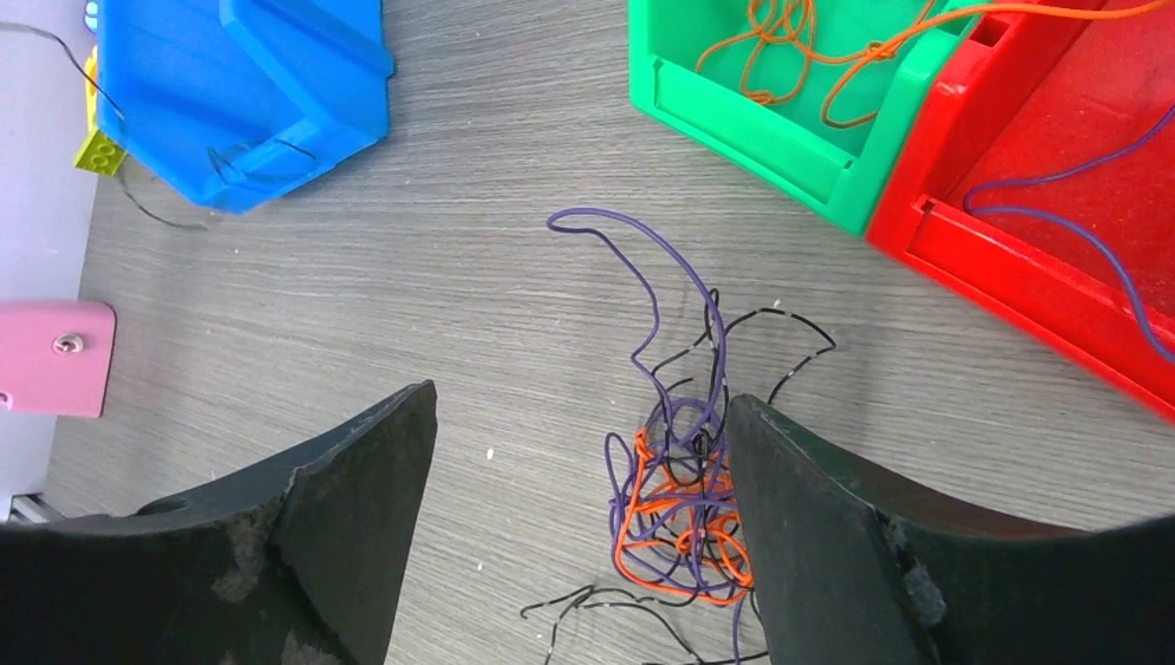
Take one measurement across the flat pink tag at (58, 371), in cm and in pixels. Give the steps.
Real size ≈ 10.7 cm
Endpoints: (58, 299), (58, 414)
Apparent size = 414 - 299 = 115 px
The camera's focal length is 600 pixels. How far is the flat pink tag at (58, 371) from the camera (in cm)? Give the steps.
Depth = focal length * real size / apparent size = 600 * 10.7 / 115 = 55.8 cm
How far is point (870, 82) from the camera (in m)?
0.24
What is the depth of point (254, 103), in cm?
45.5
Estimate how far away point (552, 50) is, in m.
0.34
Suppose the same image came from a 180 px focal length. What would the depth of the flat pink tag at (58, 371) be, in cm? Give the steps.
Depth = focal length * real size / apparent size = 180 * 10.7 / 115 = 16.7 cm
